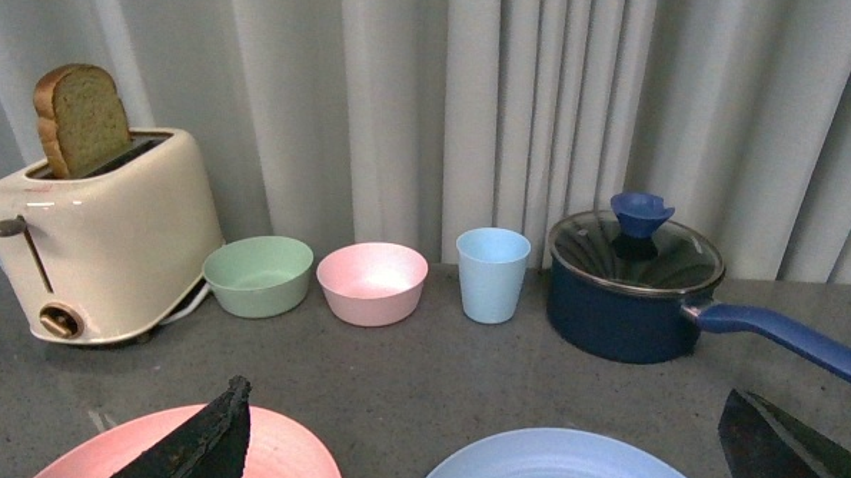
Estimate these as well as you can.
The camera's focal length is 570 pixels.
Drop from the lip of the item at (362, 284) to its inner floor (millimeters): 37
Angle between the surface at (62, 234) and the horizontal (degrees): 86
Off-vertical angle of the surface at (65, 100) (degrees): 2
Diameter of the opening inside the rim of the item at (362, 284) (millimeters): 104
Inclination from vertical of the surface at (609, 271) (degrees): 88
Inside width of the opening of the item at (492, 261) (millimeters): 73
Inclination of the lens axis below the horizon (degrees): 27
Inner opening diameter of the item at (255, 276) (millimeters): 106
